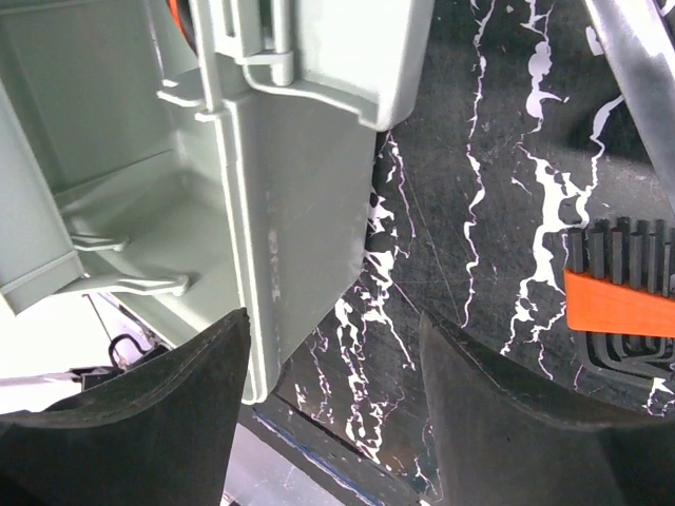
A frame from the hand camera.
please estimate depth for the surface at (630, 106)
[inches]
6.3in

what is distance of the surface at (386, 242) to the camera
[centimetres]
27.7cm

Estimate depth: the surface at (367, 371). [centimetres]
36.3cm

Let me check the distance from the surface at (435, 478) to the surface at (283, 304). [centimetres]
26.0cm

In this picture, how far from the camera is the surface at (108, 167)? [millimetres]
326mm

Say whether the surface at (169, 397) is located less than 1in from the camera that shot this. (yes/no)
no

